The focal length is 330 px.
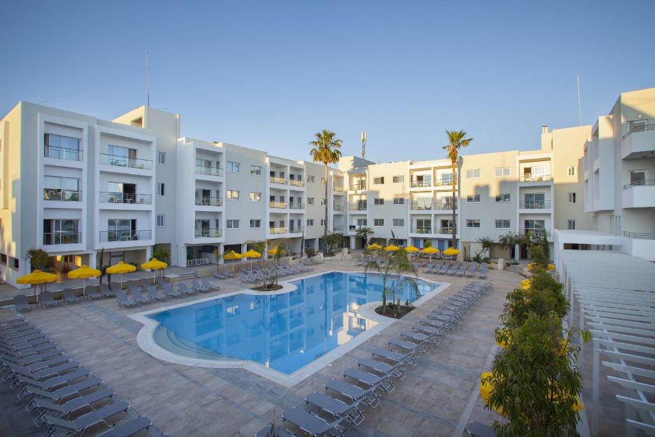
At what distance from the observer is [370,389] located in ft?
26.6

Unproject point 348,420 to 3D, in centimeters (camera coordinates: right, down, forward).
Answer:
(49, 458, 745)

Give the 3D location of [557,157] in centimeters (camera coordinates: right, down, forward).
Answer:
(2245, -600, 3198)

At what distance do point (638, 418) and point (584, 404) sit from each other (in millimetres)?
1196

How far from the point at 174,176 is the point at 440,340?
25.1m

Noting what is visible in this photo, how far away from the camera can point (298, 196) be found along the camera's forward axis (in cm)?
3778

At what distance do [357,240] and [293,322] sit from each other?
96.4 feet

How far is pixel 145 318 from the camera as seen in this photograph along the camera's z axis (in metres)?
15.1

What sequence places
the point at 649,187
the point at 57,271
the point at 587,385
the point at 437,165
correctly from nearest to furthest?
the point at 587,385
the point at 649,187
the point at 57,271
the point at 437,165

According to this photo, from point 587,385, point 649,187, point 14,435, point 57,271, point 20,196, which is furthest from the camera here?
point 57,271

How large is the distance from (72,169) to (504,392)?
86.7ft

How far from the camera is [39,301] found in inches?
664

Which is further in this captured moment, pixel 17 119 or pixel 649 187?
pixel 17 119

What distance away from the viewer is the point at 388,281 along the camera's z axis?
2555 cm

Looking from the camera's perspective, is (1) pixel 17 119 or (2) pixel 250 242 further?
(2) pixel 250 242

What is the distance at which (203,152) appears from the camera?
29.0 m

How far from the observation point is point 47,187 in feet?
68.0

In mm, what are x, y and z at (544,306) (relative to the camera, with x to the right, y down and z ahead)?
(6044, 2439, 9117)

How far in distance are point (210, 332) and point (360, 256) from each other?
20277 mm

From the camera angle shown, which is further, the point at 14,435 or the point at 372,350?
the point at 372,350

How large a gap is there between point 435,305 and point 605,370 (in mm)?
7713

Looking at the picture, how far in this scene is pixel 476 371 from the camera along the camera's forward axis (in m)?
9.81

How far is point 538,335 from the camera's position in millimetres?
4781
